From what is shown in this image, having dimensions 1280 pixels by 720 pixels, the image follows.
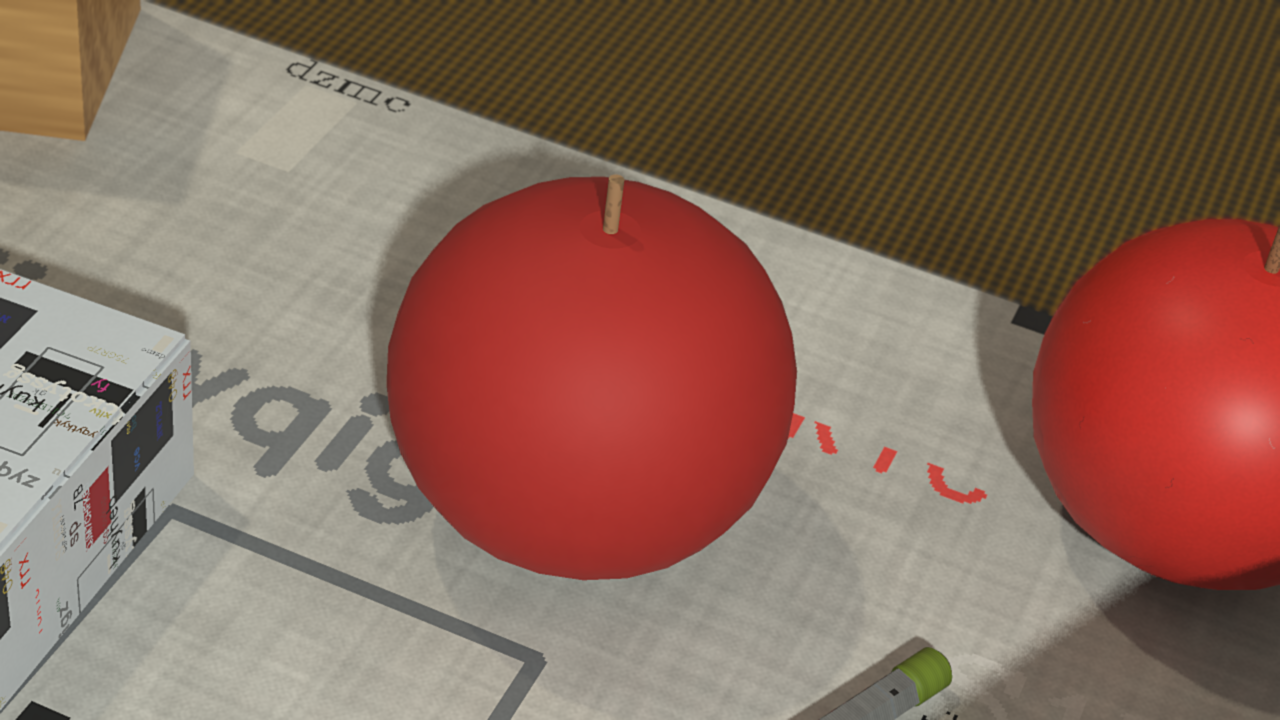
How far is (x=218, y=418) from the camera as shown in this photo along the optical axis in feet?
1.404

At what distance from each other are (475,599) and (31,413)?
0.267 feet

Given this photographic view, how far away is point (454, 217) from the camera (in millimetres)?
481

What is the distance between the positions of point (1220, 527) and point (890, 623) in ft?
0.195

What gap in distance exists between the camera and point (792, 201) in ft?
5.384

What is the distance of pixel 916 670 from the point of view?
389 millimetres

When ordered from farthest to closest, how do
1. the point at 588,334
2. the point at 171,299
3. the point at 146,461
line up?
1. the point at 171,299
2. the point at 146,461
3. the point at 588,334

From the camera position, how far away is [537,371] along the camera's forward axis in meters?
0.365

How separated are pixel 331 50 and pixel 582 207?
137.3 centimetres

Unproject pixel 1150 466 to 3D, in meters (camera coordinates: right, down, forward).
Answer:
(0.085, 0.018, 0.388)

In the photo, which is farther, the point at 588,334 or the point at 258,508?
the point at 258,508

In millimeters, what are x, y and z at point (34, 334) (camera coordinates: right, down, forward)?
(-102, -4, 391)

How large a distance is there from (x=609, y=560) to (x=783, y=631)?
4.0 centimetres

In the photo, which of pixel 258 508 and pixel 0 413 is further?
pixel 258 508

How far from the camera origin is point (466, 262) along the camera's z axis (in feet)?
1.239

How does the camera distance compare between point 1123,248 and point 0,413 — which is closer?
point 0,413

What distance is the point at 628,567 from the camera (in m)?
0.384

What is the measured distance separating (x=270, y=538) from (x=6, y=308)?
0.197 feet

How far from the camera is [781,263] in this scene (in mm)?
481

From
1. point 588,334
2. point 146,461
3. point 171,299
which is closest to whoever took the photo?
point 588,334

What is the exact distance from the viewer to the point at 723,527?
38.8 cm

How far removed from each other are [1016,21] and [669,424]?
5.067 feet

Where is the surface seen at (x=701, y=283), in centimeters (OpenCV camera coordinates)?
(1.0, -1.2, 37.4)
